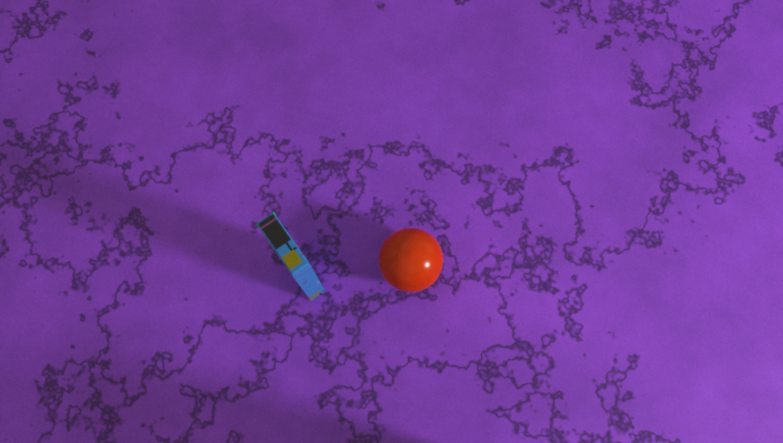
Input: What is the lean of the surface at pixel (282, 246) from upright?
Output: 90°
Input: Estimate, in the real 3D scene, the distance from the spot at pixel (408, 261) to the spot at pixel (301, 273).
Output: 73 mm
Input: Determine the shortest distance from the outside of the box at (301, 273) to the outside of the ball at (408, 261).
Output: 37 mm
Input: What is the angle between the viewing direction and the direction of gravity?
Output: 15°
